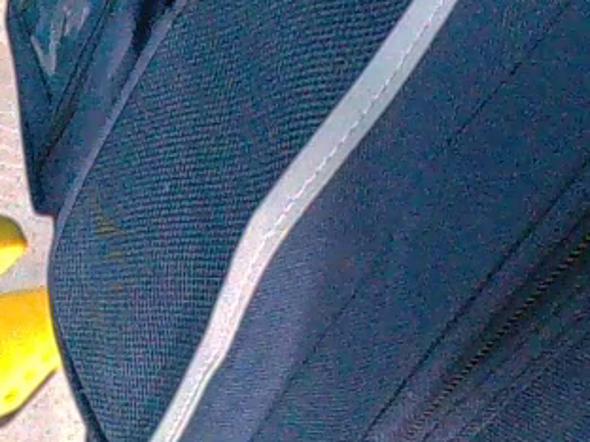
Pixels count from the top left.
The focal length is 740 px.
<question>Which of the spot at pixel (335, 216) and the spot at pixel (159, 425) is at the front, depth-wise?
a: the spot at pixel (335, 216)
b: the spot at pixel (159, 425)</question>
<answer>a</answer>
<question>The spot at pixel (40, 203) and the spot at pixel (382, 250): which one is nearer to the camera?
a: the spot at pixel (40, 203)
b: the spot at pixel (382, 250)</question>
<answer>b</answer>
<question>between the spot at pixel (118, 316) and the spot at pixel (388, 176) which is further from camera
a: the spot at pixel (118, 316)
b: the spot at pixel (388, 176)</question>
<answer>a</answer>
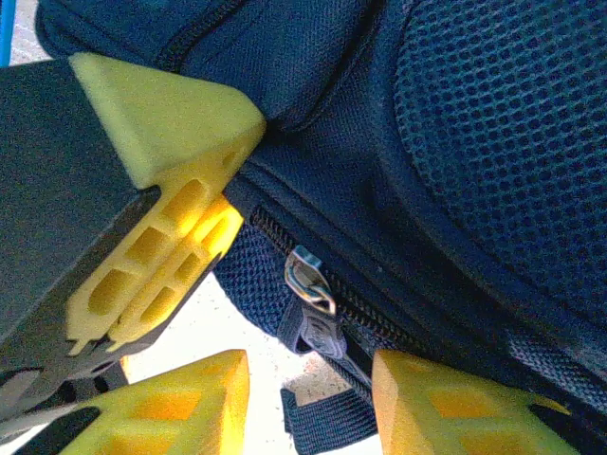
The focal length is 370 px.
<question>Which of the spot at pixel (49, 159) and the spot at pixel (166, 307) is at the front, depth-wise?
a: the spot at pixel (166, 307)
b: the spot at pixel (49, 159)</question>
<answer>b</answer>
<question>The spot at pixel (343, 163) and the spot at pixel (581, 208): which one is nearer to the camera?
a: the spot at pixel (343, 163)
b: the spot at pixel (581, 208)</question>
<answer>b</answer>
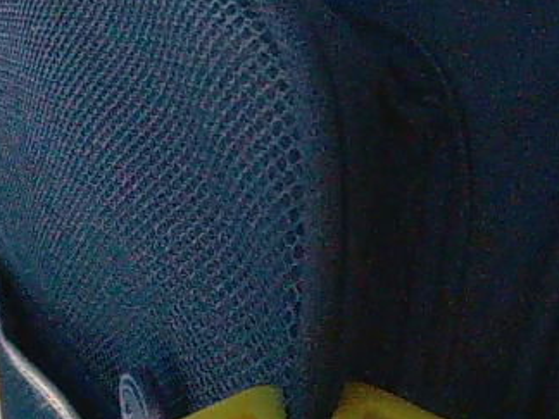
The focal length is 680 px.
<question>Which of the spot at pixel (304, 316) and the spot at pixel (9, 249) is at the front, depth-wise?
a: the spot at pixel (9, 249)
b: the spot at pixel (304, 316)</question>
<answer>b</answer>
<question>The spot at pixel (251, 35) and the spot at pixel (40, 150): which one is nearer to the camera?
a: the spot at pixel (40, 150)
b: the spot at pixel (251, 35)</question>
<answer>b</answer>
